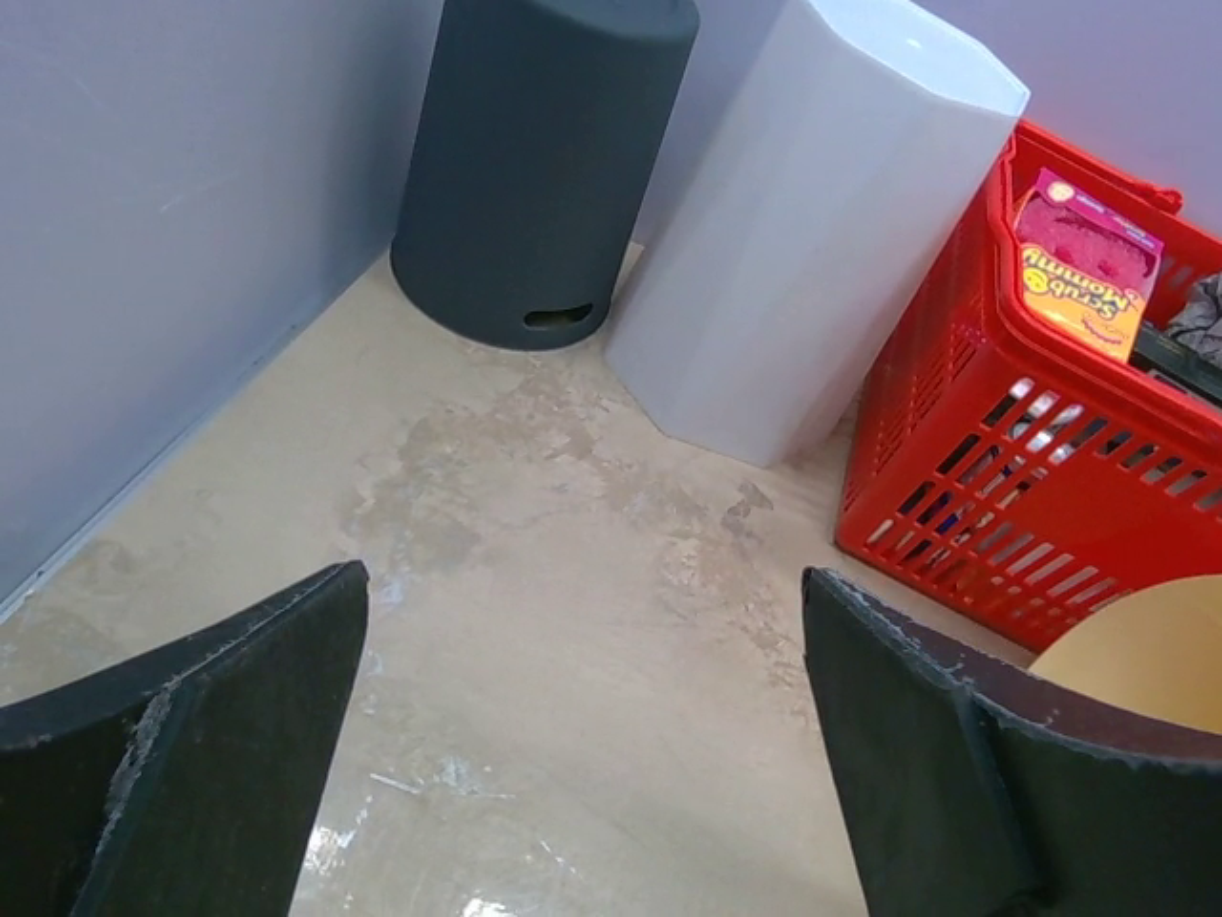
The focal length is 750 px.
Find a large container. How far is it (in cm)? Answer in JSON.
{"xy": [871, 115], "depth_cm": 41.0}
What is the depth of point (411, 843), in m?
0.357
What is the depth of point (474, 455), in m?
0.512
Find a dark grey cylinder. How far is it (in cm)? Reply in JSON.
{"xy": [548, 100], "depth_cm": 45.0}
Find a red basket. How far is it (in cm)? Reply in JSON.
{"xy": [1033, 482], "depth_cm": 45.0}
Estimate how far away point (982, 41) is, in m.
0.558
